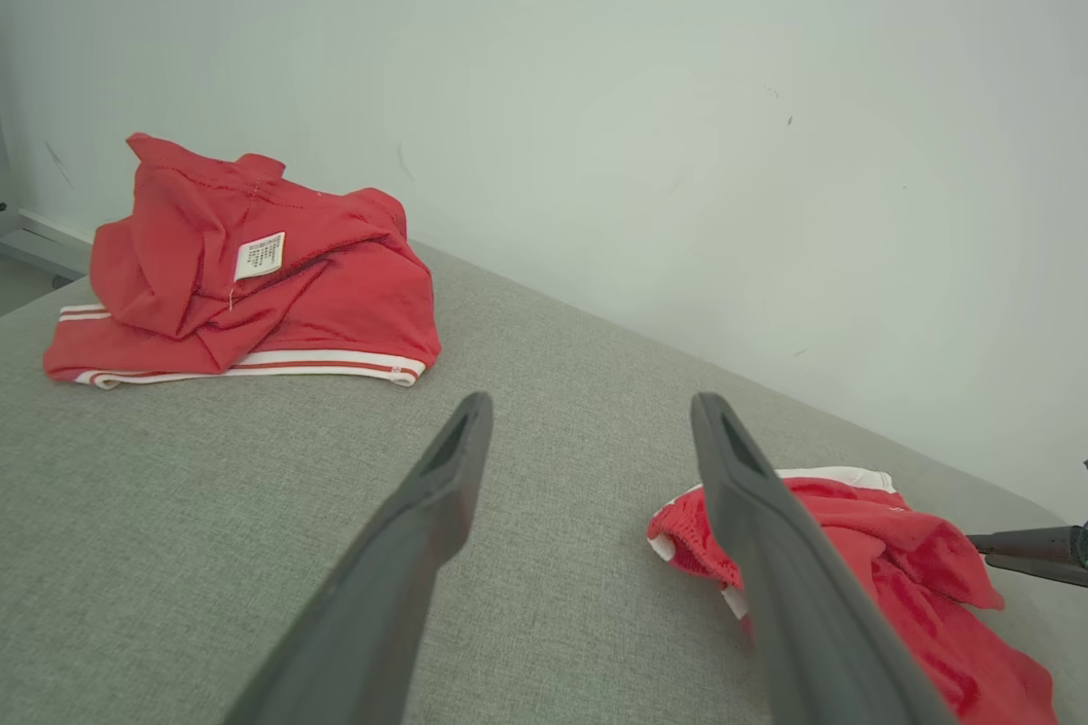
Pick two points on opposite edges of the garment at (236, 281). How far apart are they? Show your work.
True size ≈ 19.3 cm
Endpoints: (92, 255), (433, 318)
Size in the image = √((433 − 92)² + (318 − 255)²) = 347 px
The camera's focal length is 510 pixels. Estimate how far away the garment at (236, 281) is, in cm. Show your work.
Depth = focal length × true size / size in the image = 510 × 19.3 / 347 = 28.4 cm
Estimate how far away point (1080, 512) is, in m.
0.79
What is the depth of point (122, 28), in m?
0.55
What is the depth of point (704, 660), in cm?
24.4
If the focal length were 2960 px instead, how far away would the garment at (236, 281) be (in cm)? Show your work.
Depth = focal length × true size / size in the image = 2960 × 19.3 / 347 = 164.6 cm
